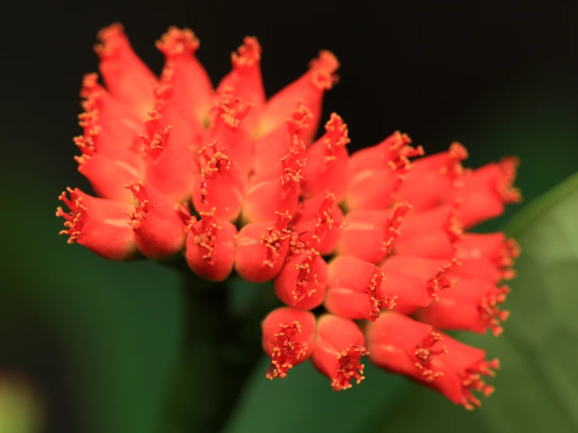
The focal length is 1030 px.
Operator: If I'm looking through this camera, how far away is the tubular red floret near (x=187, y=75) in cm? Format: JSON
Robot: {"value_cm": 8.6}
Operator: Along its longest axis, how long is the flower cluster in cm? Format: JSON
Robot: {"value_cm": 3.6}
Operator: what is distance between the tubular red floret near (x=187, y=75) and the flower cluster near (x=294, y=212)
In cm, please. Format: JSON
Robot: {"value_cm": 1.7}
